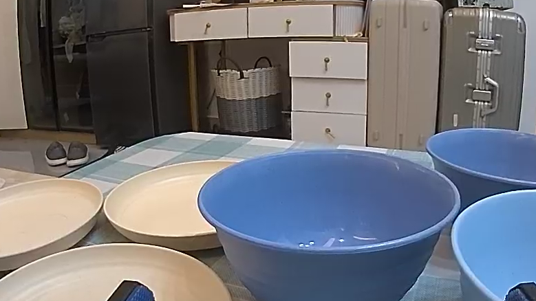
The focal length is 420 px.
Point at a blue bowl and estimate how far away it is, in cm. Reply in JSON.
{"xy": [327, 233], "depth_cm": 36.8}
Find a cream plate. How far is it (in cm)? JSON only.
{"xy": [155, 209], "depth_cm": 46.4}
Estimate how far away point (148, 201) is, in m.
0.479
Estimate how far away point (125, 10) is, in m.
2.106
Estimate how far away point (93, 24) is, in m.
2.208
